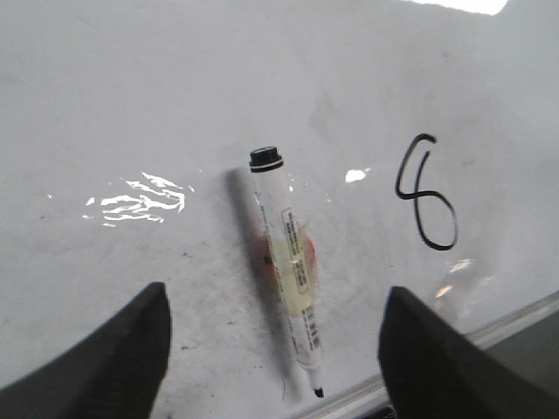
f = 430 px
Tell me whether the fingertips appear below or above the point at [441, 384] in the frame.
The fingertips appear above the point at [441, 384] in the frame.
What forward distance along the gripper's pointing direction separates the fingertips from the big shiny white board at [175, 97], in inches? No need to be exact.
4 in more.
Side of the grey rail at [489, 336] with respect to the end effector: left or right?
From what I can see, right.
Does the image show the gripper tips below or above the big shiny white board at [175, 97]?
The gripper tips appear below the big shiny white board at [175, 97] in the image.
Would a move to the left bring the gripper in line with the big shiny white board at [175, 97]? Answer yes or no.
yes
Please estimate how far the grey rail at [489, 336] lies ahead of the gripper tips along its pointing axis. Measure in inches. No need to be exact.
Around 7 in to go.
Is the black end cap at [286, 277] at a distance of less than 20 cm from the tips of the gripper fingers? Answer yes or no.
yes
